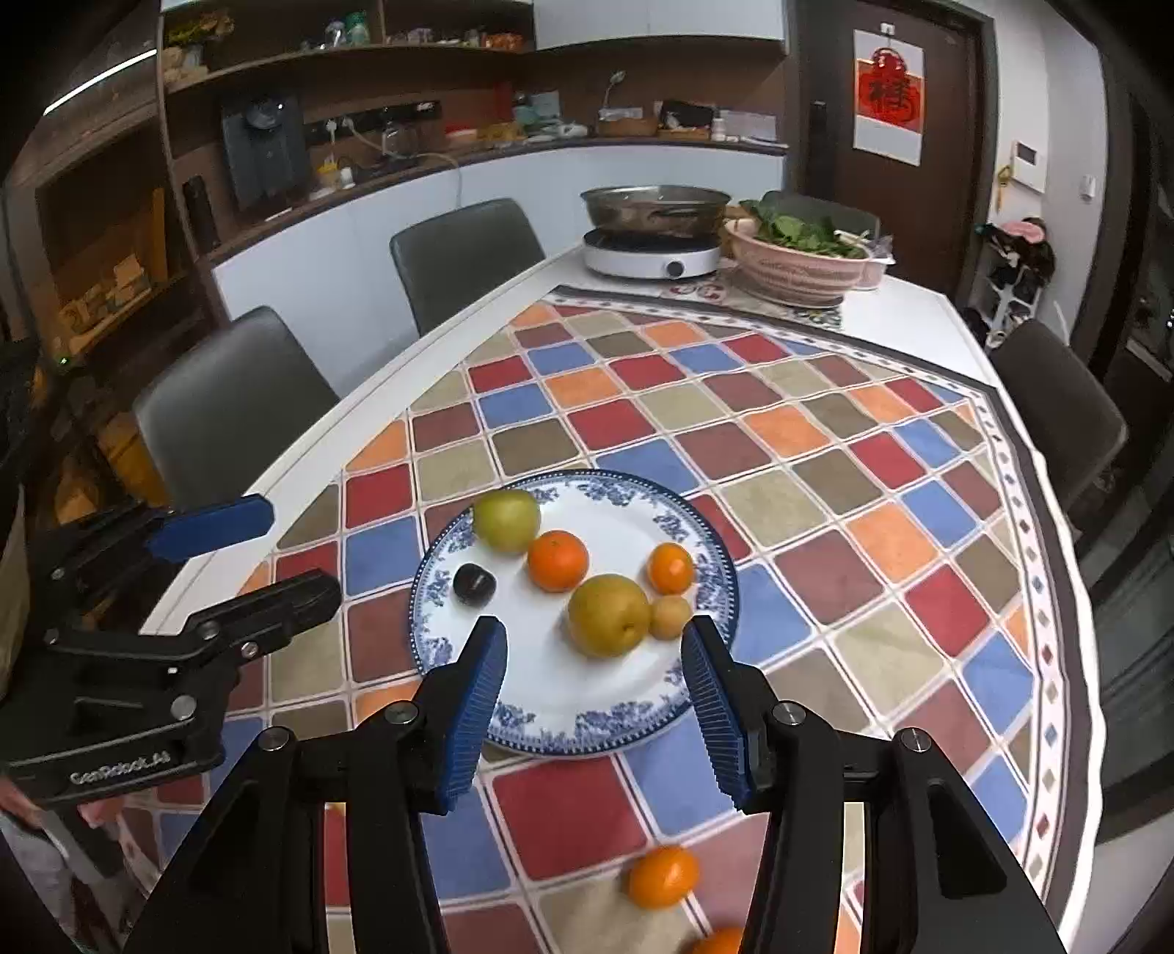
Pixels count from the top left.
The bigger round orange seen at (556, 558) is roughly 1.5 in across.
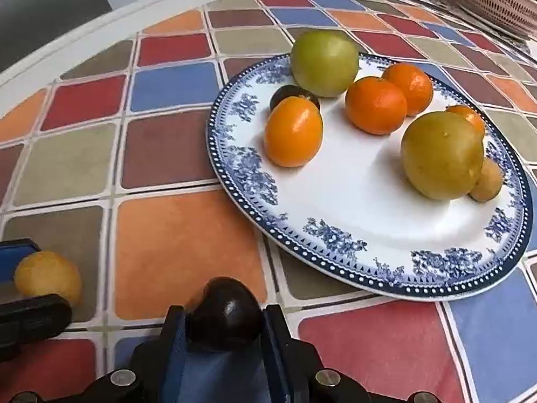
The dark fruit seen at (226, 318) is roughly 1.0 in across.
